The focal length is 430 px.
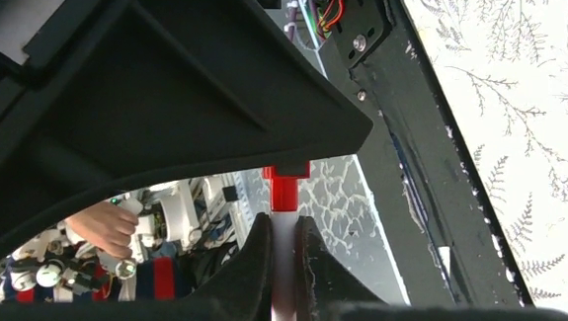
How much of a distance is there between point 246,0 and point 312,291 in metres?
0.076

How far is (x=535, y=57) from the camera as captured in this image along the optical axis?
262 millimetres

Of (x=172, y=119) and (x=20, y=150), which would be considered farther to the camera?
(x=172, y=119)

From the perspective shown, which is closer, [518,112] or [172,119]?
[172,119]

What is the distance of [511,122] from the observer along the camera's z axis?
0.284 m

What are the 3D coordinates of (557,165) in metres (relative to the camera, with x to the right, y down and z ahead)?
(0.170, 0.003, 0.260)

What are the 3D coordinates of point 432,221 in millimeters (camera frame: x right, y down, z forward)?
(127, 52, 363)

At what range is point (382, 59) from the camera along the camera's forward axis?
0.385 m

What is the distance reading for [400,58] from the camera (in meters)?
0.365

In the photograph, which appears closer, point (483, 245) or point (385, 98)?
point (483, 245)

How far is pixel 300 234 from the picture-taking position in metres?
0.114

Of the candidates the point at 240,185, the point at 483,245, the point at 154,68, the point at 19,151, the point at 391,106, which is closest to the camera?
the point at 19,151

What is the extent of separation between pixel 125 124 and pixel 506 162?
0.270m

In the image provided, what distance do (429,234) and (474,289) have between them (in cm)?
5.6

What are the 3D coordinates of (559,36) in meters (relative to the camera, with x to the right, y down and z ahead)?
(0.163, -0.073, 0.247)

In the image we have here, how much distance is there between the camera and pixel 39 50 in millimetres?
84

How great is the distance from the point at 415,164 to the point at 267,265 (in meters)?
0.302

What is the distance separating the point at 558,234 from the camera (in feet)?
0.873

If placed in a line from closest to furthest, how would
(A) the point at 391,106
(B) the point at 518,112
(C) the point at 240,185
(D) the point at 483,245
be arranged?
1. (B) the point at 518,112
2. (D) the point at 483,245
3. (A) the point at 391,106
4. (C) the point at 240,185

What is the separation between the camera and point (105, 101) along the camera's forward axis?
0.325 feet

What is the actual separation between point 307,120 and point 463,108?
22.8 cm

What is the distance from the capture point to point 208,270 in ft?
3.337

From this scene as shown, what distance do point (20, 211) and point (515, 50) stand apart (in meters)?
0.288
